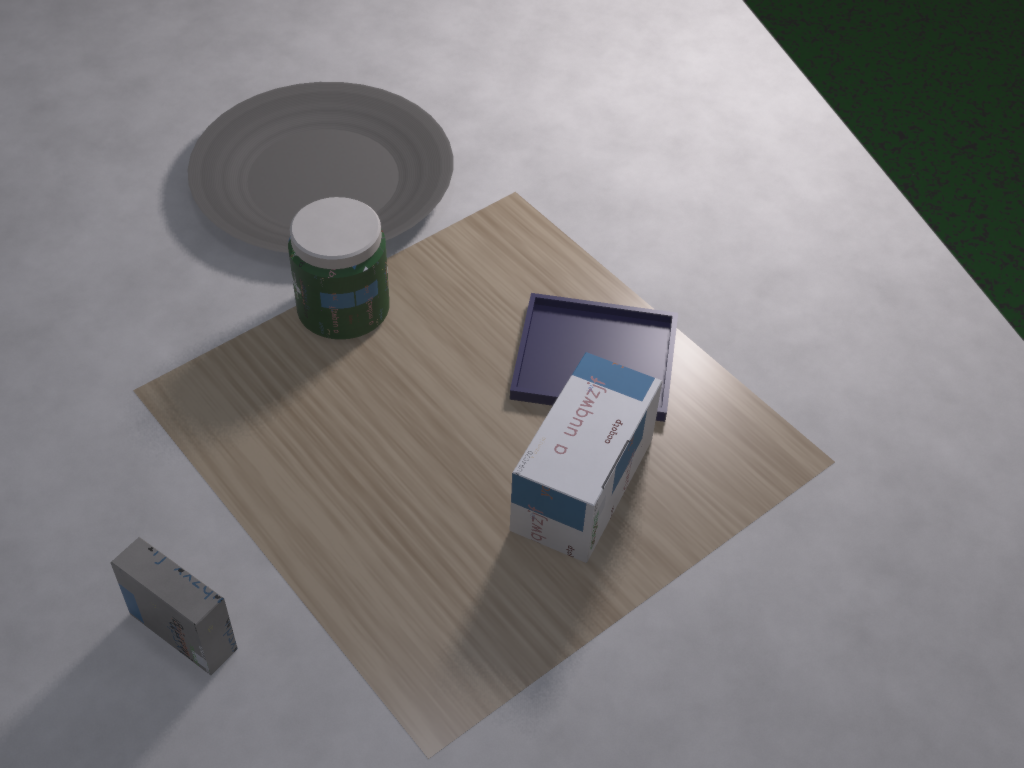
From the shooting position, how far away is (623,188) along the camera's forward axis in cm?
128.1

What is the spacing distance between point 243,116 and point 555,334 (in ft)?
1.353

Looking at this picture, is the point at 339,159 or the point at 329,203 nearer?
the point at 329,203

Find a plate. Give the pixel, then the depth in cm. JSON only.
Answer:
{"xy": [318, 159], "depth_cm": 129.0}

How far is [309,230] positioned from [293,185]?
0.648 ft

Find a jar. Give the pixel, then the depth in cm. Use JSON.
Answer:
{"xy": [339, 268], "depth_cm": 107.3}

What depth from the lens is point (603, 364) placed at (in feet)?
3.374

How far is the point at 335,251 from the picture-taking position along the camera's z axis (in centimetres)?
106.7

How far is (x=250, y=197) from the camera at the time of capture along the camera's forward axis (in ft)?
4.105

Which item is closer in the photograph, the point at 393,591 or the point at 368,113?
the point at 393,591

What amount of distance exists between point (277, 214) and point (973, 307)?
0.650 meters

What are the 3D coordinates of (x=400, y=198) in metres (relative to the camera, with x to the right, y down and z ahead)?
(-0.107, -0.178, 1.252)

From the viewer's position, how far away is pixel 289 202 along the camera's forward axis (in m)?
1.248

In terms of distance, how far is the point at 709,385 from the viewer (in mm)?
1119

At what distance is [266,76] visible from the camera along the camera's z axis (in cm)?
138.0

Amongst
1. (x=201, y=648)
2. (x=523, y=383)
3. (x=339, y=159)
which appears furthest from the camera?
(x=339, y=159)

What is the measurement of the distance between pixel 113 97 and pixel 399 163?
317 mm

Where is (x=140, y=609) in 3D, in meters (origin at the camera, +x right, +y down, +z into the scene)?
(-0.266, 0.161, 0.934)

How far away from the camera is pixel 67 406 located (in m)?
1.085
